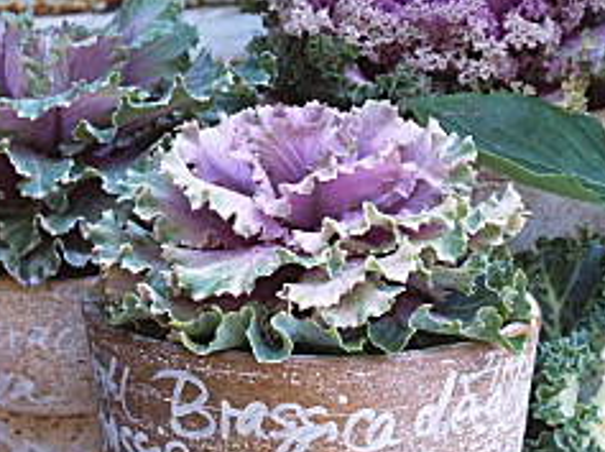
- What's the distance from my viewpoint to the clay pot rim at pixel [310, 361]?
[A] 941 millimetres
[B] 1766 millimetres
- [A]
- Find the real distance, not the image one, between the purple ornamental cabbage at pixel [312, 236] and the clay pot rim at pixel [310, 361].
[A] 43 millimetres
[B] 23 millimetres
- [A]
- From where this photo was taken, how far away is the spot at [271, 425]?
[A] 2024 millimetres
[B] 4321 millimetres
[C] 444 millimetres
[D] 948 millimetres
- [D]
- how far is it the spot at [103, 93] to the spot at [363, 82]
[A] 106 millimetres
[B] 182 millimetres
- [A]
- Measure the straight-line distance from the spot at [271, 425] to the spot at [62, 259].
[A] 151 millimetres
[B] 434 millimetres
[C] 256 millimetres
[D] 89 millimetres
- [A]
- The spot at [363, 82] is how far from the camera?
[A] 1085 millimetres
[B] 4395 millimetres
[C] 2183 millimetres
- [A]
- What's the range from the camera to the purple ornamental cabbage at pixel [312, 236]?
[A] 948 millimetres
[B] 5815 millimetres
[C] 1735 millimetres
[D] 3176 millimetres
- [A]
